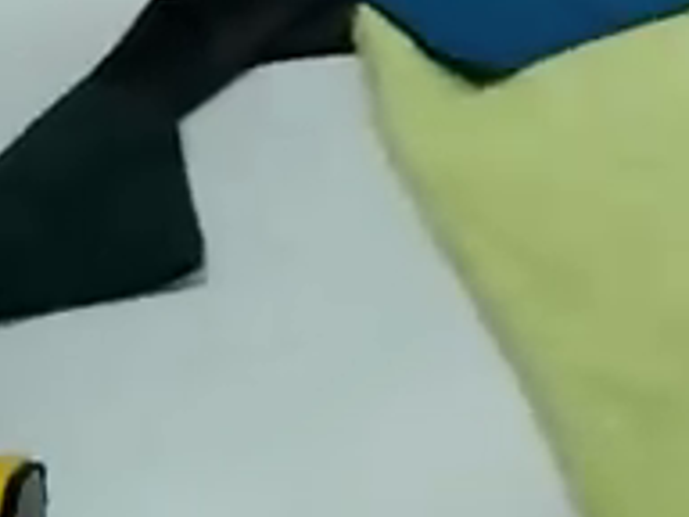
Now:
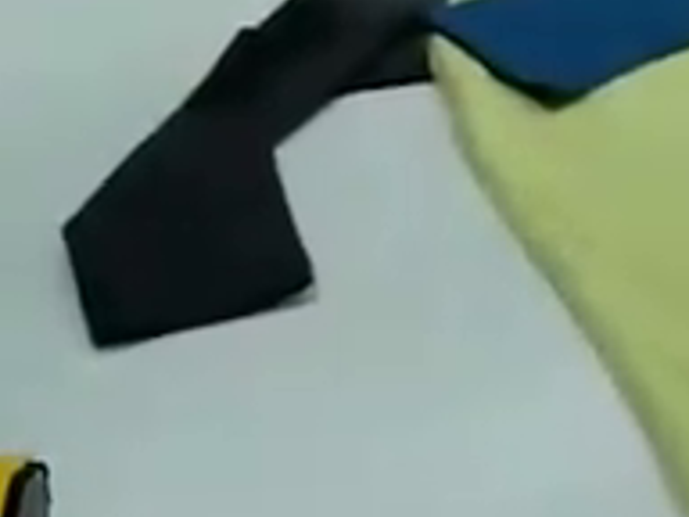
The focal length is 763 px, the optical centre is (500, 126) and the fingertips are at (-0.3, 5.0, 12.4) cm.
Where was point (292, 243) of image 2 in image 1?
[187, 222]
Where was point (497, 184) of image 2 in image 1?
[411, 168]
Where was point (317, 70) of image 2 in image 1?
[233, 39]
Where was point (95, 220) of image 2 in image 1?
out of view
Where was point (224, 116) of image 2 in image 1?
[131, 86]
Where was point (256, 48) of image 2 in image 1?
[170, 14]
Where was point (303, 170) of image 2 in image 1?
[206, 145]
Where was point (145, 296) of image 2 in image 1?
[35, 271]
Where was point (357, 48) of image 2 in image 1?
[276, 17]
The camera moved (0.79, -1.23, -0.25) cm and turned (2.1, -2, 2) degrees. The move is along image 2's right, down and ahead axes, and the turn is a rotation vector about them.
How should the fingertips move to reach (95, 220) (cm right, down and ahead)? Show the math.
Same point in image 1: out of view, so can't triangulate
Depth ~ 26.9 cm
Right of the camera ~ -16.0 cm
Down from the camera ~ 3.7 cm
From the fingertips = (right, down, depth) - fingertips = (-16.0, 3.7, 26.9) - (-0.3, 5.0, 12.4) = (-15.7, -1.3, 14.5) cm
Between the fingers? no
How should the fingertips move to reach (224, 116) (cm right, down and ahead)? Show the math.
Same point in image 1: (131, 86)
Lens distortion: too large to triangulate
Depth ~ 32.2 cm
Right of the camera ~ -12.2 cm
Down from the camera ~ -0.4 cm
From the fingertips = (right, down, depth) - fingertips = (-12.2, -0.4, 32.2) - (-0.3, 5.0, 12.4) = (-11.9, -5.4, 19.8) cm
Between the fingers? no
